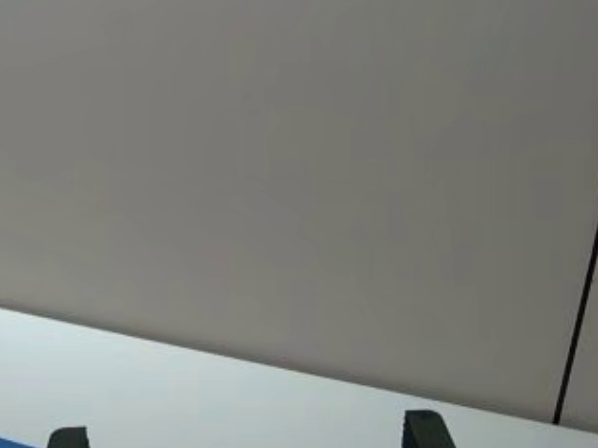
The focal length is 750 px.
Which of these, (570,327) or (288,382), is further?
(288,382)

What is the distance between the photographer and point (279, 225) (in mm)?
585

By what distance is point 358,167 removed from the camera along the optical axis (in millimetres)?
551

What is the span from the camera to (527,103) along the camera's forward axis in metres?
0.50

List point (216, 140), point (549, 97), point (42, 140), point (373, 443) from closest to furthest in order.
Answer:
point (549, 97), point (373, 443), point (216, 140), point (42, 140)

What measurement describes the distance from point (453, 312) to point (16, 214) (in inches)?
15.32

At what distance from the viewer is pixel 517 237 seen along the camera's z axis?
0.53m

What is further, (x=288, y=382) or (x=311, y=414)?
(x=288, y=382)

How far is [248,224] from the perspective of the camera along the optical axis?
23.33 inches

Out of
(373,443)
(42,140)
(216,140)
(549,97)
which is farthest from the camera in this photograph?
(42,140)

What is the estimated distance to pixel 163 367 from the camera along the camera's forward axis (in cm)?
60.7

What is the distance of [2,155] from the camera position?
64.1 centimetres

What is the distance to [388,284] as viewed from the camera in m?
0.57

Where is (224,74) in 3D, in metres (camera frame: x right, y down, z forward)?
(-0.057, -0.112, 0.559)

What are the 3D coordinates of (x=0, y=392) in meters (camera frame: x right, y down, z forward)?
(-0.234, 0.132, 0.560)

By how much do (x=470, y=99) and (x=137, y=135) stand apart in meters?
0.26

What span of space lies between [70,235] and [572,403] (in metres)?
0.43

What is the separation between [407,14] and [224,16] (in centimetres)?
13.2

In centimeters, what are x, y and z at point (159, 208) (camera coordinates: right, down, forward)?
(-11.6, -1.2, 61.3)

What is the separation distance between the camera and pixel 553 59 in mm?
491

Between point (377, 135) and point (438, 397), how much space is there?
0.698 feet

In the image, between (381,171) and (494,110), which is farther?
(381,171)

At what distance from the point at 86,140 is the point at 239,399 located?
0.25 m
